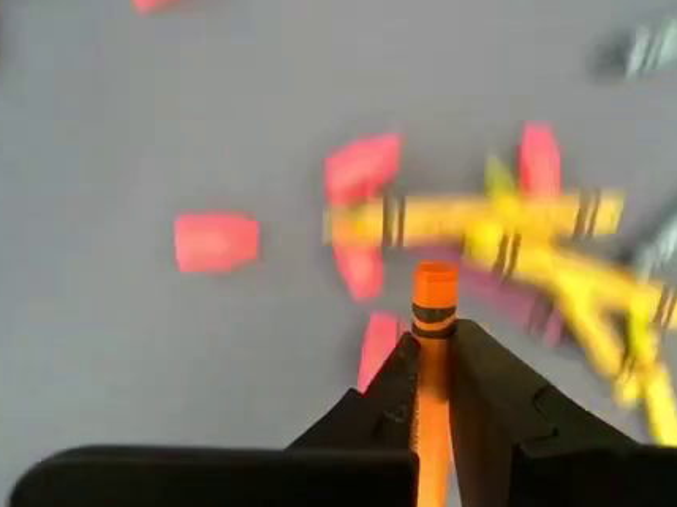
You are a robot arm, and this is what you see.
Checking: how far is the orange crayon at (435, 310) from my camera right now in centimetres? ~9.7 cm
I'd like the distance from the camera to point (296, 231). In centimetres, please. ~16.7 cm
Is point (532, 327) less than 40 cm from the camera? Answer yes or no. Yes
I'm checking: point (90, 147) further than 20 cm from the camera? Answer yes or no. No
